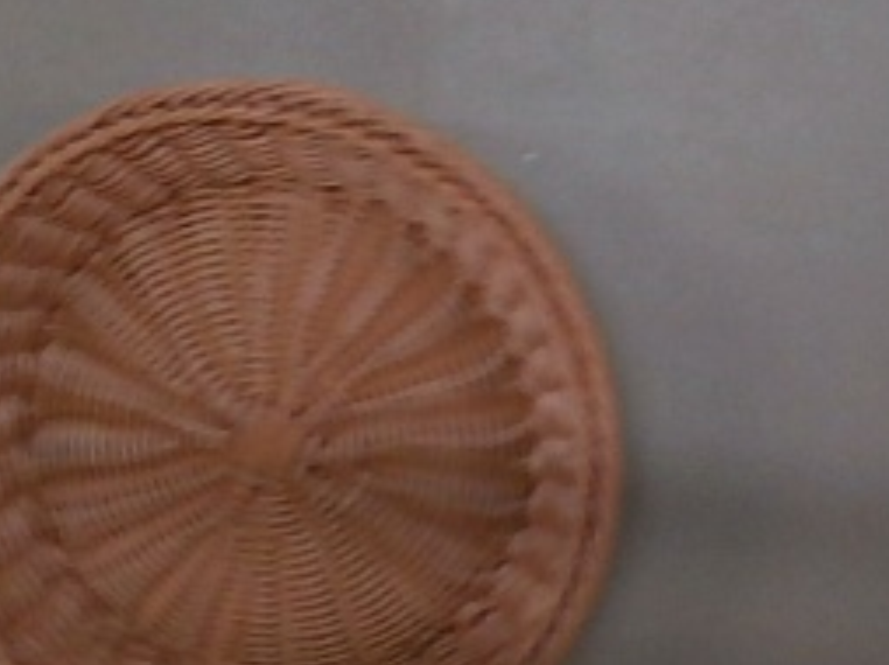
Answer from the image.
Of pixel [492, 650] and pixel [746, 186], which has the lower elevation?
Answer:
Pixel [746, 186].
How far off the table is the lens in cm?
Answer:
57.8 centimetres.
